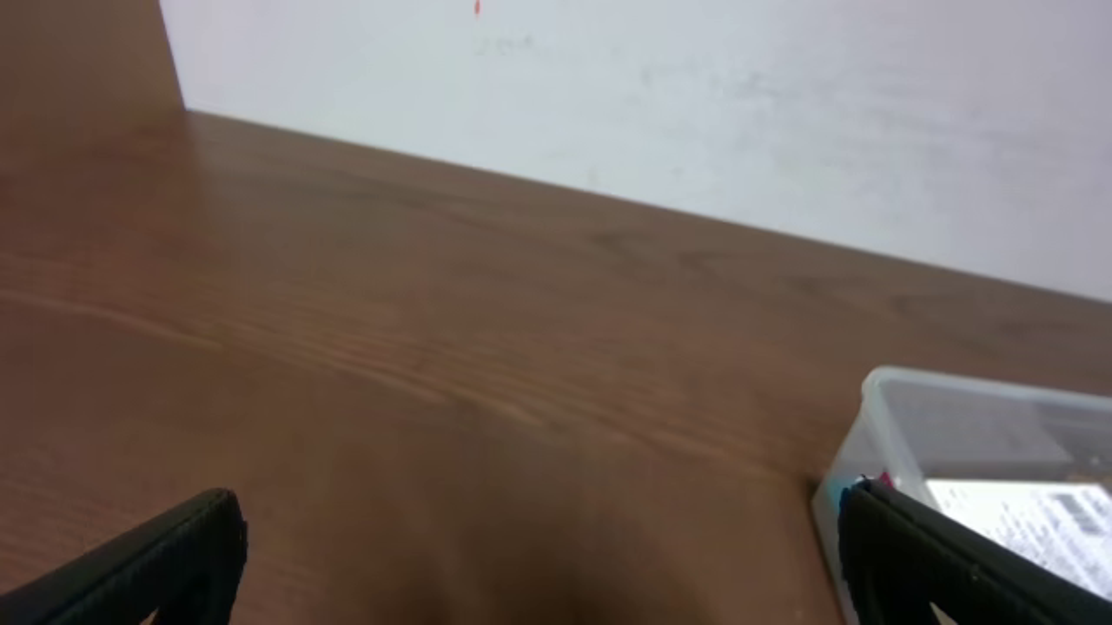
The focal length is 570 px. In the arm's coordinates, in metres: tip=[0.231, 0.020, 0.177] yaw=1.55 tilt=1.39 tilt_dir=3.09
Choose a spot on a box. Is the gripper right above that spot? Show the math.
Box: at (991, 448)
Spot straight below the gripper: below the image
Gap right in the image ≈ 0.264 m
Gap up in the image ≈ 0.151 m
Image right, in the arm's axes = (cos(yaw), sin(yaw)) = (cos(1.55), sin(1.55)) = (0.021, 1.000)
Image up, in the arm's axes = (-sin(yaw), cos(yaw)) = (-1.000, 0.021)
Move = gap right × image right + gap up × image up = 0.264 × (0.021, 1.000) + 0.151 × (-1.000, 0.021) = (-0.145, 0.267) m
Target = tip + move = (0.231, 0.020) + (-0.145, 0.267) = (0.086, 0.287) m
Length of the move = √((-0.145)² + 0.267²) = 0.304 m
Lined up (within 0.02 m)? 0.304 ≥ 0.02, so no
